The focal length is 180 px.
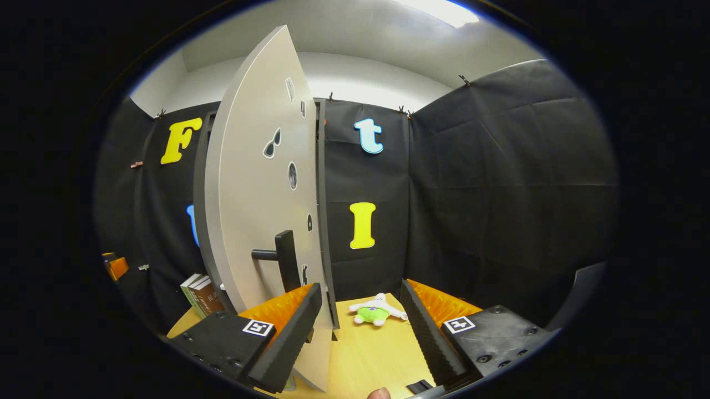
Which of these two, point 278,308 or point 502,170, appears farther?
point 502,170

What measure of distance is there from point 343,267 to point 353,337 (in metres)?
0.503

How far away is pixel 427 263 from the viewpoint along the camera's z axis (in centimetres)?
94.6

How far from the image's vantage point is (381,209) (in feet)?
3.382

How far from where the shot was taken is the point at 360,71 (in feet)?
3.363

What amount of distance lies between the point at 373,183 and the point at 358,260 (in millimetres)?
520

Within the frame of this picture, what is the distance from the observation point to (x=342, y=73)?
3.193 ft

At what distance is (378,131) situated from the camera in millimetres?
1005

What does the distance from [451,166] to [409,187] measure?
36.2cm

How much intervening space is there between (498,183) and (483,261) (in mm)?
379

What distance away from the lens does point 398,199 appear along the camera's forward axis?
107.1 centimetres

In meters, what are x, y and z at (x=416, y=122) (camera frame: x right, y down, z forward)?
(0.400, -0.605, 0.997)

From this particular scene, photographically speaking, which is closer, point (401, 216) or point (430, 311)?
point (430, 311)

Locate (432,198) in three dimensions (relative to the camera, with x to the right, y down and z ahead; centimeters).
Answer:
(42.7, -3.5, 91.3)

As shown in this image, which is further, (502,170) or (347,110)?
(347,110)

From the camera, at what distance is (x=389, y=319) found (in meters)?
0.583

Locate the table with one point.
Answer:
[366, 354]

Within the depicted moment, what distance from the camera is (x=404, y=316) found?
0.575 m
